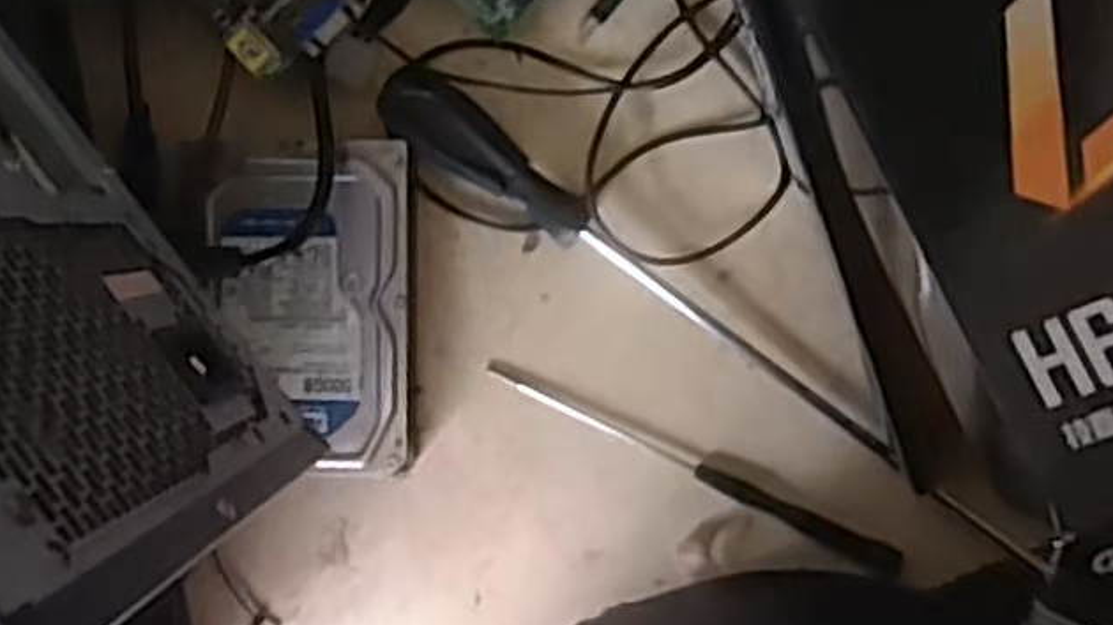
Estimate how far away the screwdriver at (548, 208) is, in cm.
51.7
